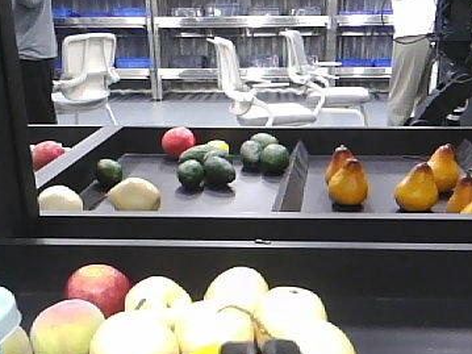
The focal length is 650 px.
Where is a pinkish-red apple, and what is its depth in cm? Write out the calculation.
Pixel: (176, 140)
Edges: (163, 150), (191, 130)
Span in the image = sqrt((191 - 163)**2 + (150 - 130)**2) = 34 px
True span ~ 8.3 cm
Distance = focal length * true span / span in the image = 650 * 8.3 / 34 = 158.7 cm
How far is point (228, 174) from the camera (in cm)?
134.0
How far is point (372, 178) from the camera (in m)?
1.420
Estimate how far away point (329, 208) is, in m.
1.226
